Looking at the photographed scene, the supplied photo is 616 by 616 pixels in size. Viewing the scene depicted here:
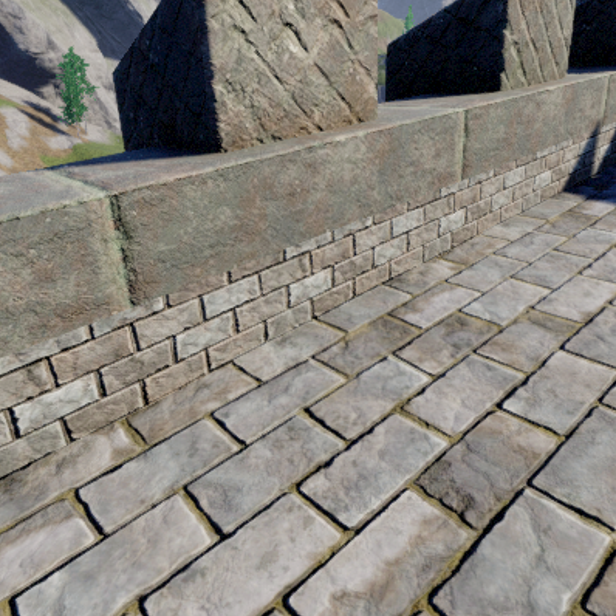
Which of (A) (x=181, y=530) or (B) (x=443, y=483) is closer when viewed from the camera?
(A) (x=181, y=530)

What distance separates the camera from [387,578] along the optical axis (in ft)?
5.57

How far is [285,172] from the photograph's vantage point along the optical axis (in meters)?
2.53

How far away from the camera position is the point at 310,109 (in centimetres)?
287

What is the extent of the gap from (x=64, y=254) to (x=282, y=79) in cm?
158

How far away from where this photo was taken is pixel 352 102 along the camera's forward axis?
310 cm

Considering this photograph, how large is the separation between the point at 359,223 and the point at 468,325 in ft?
2.81

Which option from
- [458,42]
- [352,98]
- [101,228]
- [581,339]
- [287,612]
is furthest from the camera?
[458,42]

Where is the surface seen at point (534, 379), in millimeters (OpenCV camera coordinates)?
(1036, 307, 2520)

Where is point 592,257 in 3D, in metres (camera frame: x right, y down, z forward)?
(1.97, -0.39, 3.73)

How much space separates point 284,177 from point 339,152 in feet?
1.42

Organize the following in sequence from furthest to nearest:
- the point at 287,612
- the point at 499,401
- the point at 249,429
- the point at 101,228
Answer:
1. the point at 499,401
2. the point at 249,429
3. the point at 101,228
4. the point at 287,612

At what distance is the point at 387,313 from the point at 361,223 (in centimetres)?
58

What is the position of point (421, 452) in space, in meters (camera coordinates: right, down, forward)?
(0.43, 0.55, 2.12)

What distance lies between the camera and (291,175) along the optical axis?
101 inches

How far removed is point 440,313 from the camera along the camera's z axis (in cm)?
310

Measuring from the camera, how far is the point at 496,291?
3308mm

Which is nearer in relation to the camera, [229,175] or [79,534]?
[79,534]

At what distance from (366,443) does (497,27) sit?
3.77 meters

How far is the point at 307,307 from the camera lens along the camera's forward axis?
119 inches

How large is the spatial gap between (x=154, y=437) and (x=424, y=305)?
1805mm

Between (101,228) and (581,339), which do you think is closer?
(101,228)

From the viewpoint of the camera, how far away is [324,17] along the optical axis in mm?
2712
